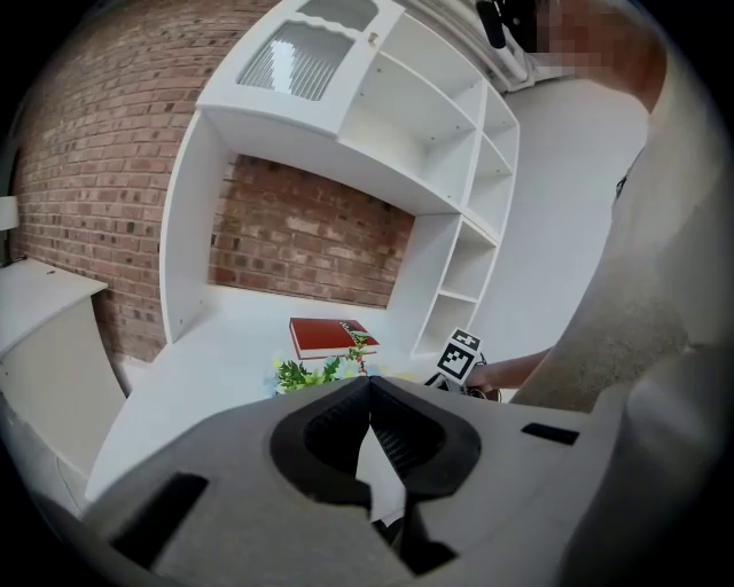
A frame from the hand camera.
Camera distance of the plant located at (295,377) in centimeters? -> 18.8 centimeters.
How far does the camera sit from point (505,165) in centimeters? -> 50.2 centimeters.
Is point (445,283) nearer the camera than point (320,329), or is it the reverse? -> Point (320,329).
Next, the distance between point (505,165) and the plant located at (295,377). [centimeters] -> 95.4 centimeters.
